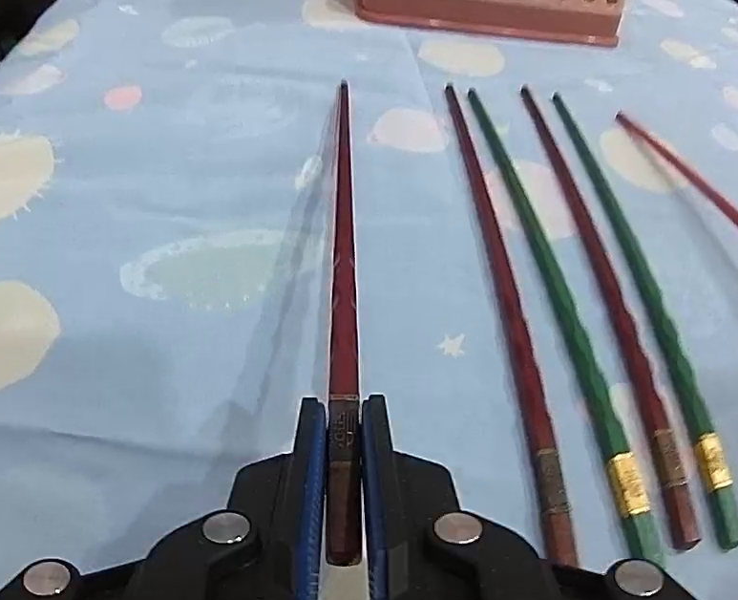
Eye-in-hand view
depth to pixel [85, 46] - 30.2 centimeters.
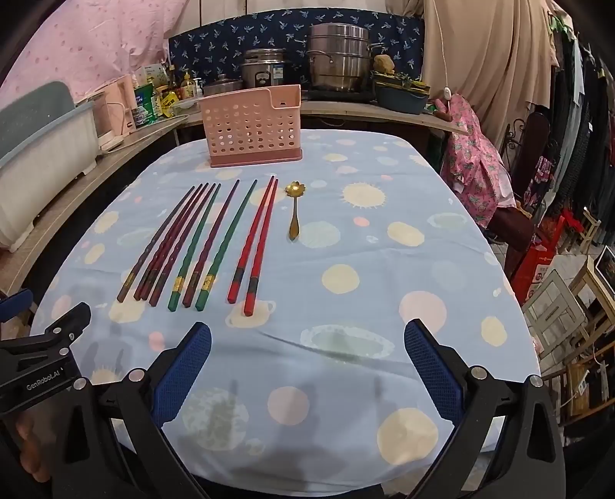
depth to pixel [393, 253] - 25.0 centimeters.
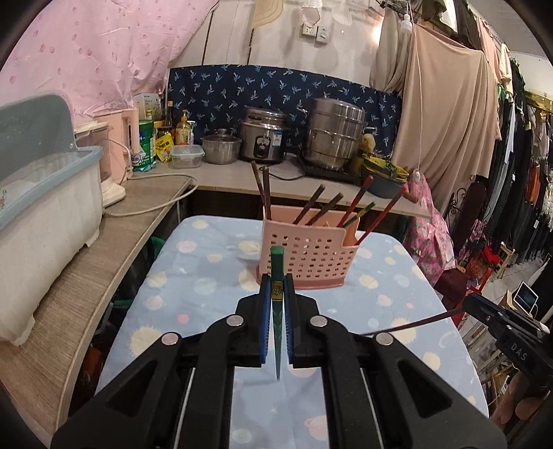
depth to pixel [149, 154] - 72.5 centimeters.
